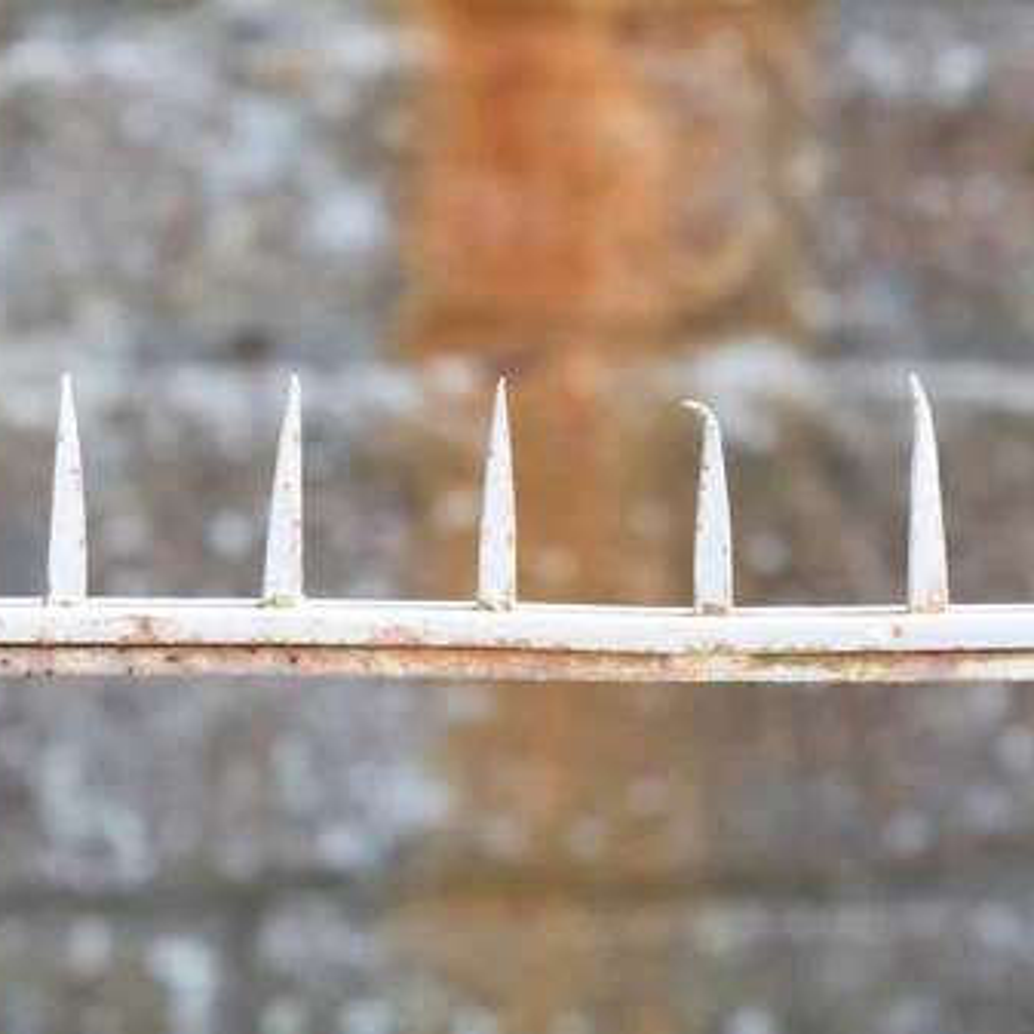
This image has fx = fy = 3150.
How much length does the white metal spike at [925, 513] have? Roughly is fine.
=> The maximum extent of the white metal spike at [925, 513] is roughly 50 millimeters.
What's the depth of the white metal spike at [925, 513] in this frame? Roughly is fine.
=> Judging by eye, the white metal spike at [925, 513] is 670 millimeters from the camera.
